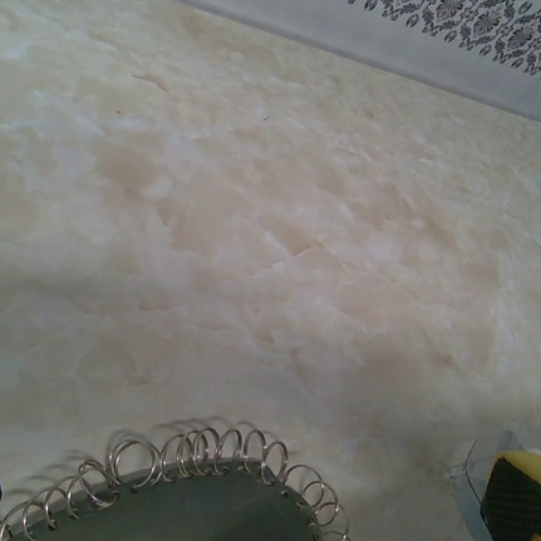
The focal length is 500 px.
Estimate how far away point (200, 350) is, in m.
0.288
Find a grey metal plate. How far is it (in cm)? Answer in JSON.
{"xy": [171, 534], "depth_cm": 23.4}
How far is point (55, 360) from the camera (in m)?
0.251
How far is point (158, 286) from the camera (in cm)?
29.7
